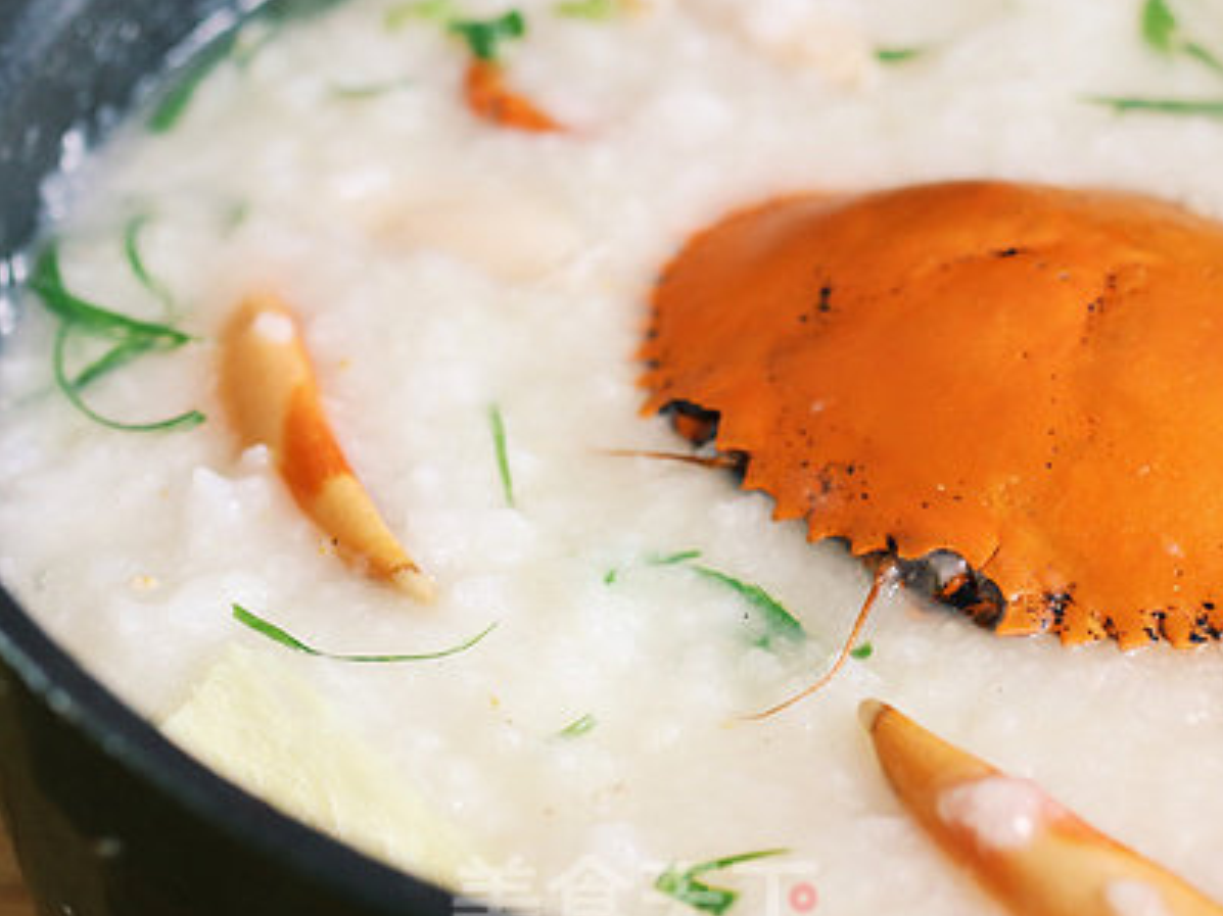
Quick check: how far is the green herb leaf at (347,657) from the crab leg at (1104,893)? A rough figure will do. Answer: 4 inches
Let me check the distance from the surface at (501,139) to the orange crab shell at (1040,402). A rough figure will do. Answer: 4 inches
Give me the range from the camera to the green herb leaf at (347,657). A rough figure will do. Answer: 18 inches
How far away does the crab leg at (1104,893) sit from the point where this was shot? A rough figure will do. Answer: 16 inches
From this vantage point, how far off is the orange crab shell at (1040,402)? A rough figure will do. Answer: 18 inches
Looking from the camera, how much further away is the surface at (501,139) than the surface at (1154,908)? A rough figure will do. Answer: 5 inches
